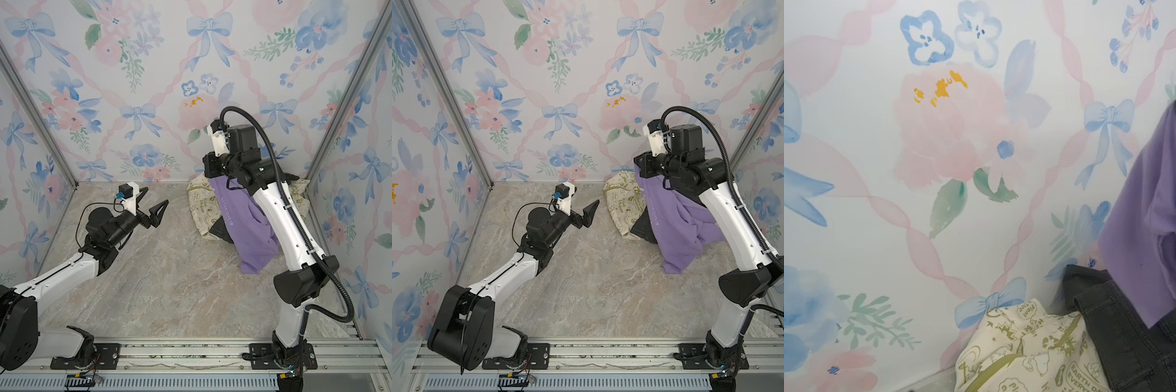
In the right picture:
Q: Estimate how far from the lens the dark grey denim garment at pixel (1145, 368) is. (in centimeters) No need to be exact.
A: 38cm.
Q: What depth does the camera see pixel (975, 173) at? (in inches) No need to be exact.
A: 20in.
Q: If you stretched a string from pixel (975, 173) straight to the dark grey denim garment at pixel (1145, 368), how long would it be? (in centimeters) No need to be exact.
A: 37cm.
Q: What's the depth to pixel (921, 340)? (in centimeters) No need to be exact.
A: 51cm.
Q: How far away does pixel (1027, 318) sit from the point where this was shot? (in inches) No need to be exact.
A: 21in.
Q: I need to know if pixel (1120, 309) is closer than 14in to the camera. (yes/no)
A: No.
